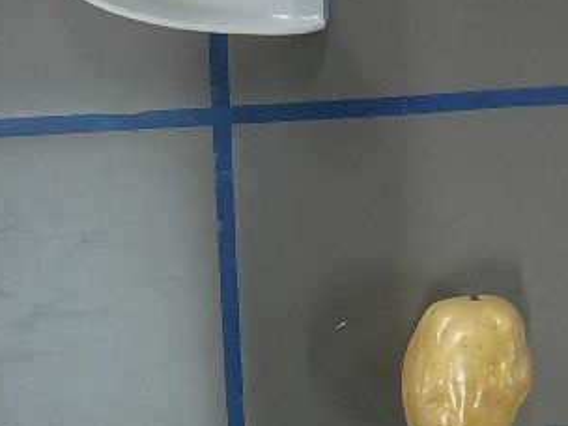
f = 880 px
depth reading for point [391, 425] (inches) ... 19.8
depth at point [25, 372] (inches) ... 18.8
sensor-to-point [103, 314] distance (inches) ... 18.8
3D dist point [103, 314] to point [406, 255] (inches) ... 6.7
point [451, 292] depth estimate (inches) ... 19.5
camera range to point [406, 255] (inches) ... 19.2
